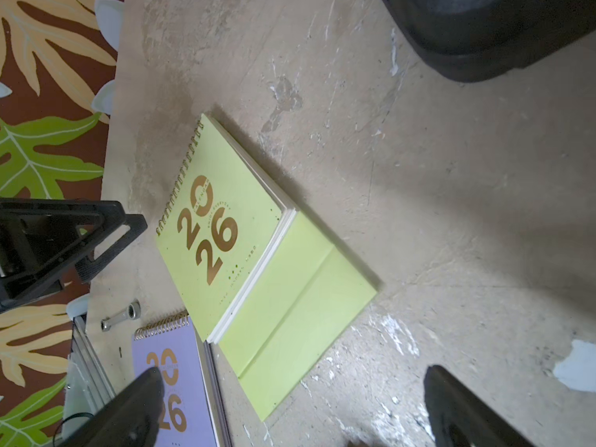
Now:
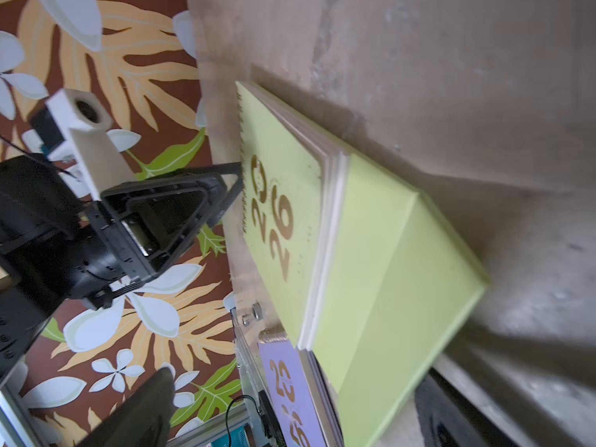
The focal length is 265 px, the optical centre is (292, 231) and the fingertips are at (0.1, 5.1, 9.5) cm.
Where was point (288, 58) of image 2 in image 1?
[241, 117]
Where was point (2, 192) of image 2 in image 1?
out of view
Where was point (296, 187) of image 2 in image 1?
[249, 217]
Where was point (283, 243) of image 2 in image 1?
[217, 253]
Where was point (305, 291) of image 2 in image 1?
[232, 293]
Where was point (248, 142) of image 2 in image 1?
[198, 163]
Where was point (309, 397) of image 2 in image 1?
[200, 377]
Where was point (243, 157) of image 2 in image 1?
[183, 171]
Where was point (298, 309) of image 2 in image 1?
[218, 307]
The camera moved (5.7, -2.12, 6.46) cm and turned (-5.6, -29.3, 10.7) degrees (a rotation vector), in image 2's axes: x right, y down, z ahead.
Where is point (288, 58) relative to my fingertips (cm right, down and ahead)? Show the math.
Same point in image 1: (241, 117)
Lens distortion: small
Corrected for the turn = (241, 117) rotated by (5.6, 29.3, -10.7) degrees = (355, 82)
Disparity in x = 355 - 288 = 67 px
Pixels from centre = 355 - 292 = 63 px
Depth = (focal length * move right - pixels from centre * move ahead) / disparity = (265 * 5.7 - 63 * 6.46) / 67 = (1510.5 - 406.98) / 67 = 1103.52 / 67 = 16.5 cm
Right of the camera: about -0.2 cm
Down from the camera: about -10.1 cm
Offset = (right, down, depth) - fingertips = (-0.2, -10.1, 16.5) - (0.1, 5.1, 9.5) = (-0.3, -15.2, 7.0) cm
Is that point where the fingertips would close? no
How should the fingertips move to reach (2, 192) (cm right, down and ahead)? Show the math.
Same point in image 1: out of view, so can't triangulate
Estimated depth: about 20.4 cm
Right of the camera: about -22.4 cm
Down from the camera: about -2.8 cm
Offset = (right, down, depth) - fingertips = (-22.4, -2.8, 20.4) - (0.1, 5.1, 9.5) = (-22.5, -7.9, 10.9) cm
Is that point where the fingertips would close? no
